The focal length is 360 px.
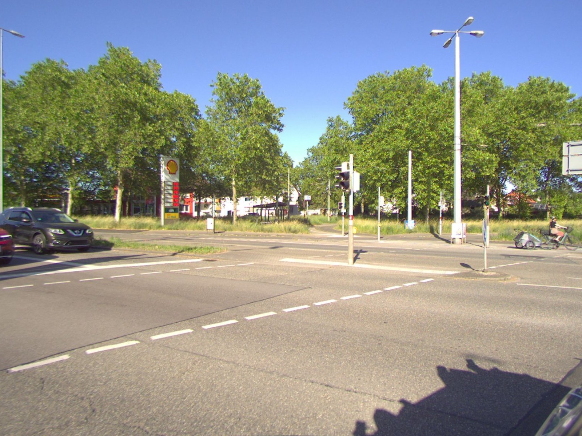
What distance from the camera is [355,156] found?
171 ft

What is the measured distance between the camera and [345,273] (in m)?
9.30

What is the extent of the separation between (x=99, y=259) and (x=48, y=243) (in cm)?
271

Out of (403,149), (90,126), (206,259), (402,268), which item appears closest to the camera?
(402,268)

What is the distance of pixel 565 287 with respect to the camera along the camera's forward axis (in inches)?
299

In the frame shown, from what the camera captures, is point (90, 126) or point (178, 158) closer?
point (90, 126)

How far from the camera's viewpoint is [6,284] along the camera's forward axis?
7.82m

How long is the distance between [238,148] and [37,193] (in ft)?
108

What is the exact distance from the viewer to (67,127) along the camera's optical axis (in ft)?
100

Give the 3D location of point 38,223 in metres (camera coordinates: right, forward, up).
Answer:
(-9.23, 13.17, -0.20)

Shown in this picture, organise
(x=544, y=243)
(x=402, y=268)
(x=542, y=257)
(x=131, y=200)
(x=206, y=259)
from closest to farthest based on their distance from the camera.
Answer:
(x=402, y=268) → (x=206, y=259) → (x=542, y=257) → (x=544, y=243) → (x=131, y=200)

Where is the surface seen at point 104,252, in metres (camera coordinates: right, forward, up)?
(-7.18, 13.94, -1.28)

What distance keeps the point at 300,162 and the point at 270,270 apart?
6896cm

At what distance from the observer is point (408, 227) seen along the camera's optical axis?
32877 mm

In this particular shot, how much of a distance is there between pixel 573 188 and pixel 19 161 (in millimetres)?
76425

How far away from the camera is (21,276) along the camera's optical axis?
8.80m

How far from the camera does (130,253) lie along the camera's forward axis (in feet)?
44.8

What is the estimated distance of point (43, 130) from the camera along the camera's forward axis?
31844mm

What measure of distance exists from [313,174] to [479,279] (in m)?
68.2

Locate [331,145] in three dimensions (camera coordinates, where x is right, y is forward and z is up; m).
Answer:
(5.28, 46.50, 9.08)

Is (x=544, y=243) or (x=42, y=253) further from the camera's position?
(x=544, y=243)

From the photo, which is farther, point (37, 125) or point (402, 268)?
point (37, 125)

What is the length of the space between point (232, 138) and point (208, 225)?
11.0 metres
